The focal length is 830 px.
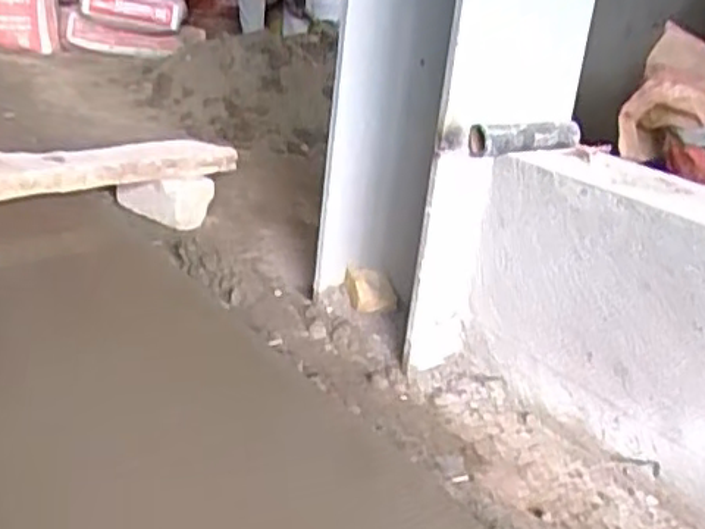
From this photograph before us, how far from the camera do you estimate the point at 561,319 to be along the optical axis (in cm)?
116.8

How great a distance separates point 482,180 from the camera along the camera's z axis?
122.6cm

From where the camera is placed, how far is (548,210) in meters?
1.16

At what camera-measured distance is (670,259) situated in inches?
39.61

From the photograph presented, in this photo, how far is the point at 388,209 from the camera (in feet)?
5.66

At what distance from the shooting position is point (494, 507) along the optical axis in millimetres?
993

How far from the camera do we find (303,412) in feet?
3.36

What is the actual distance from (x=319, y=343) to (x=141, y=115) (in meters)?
1.73

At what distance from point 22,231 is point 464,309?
821mm

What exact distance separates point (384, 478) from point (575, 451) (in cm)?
32.3

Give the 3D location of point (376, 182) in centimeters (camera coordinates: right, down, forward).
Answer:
(4.9, -16.5, 167.8)

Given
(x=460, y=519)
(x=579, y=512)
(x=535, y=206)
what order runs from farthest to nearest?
(x=535, y=206)
(x=579, y=512)
(x=460, y=519)

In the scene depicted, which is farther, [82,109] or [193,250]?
[82,109]

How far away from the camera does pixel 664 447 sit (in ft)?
3.37

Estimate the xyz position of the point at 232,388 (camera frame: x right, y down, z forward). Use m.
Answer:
(-0.161, 0.167, 1.120)

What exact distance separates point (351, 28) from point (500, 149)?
0.44 m

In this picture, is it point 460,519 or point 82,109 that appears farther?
point 82,109

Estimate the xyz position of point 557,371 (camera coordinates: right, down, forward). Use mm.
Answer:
(290, 151, 1168)

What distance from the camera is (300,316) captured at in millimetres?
1403

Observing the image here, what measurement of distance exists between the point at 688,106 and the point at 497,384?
152.6 cm

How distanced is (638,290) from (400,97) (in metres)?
0.68

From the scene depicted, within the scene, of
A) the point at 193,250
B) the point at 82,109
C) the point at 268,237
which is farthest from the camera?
the point at 82,109

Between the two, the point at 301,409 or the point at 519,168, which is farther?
the point at 519,168
